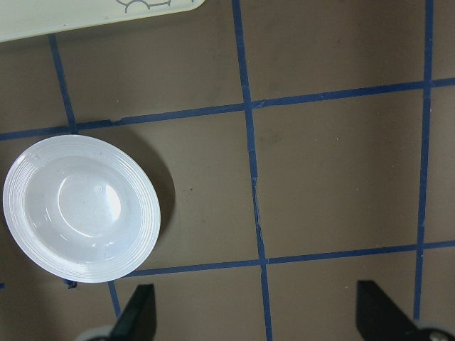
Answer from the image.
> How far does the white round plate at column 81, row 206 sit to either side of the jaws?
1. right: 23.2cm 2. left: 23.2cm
2
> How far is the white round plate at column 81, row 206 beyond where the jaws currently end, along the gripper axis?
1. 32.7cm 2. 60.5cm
1
